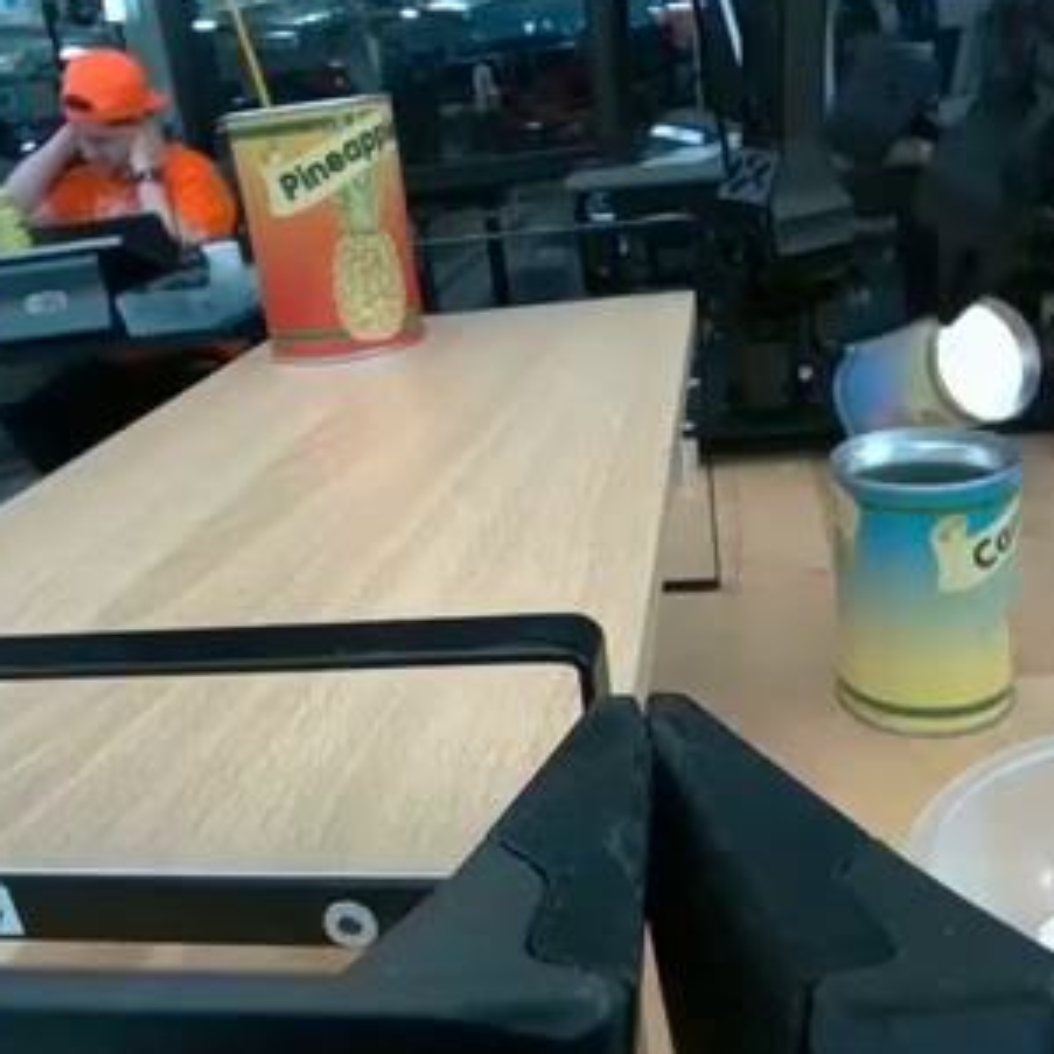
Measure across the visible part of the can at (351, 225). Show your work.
Real size ~ 6.4 cm
Edge pixels: (252, 241), (408, 217)
Size in the image = sqrt((408 - 252)**2 + (241 - 217)**2) = 158 px
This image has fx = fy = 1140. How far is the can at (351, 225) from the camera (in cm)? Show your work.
Distance = focal length * real size / size in the image = 1140 * 6.4 / 158 = 46.2 cm
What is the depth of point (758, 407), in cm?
73.6
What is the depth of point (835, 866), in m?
0.070
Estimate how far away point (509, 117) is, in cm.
339.3
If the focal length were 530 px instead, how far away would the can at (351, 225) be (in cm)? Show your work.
Distance = focal length * real size / size in the image = 530 * 6.4 / 158 = 21.5 cm
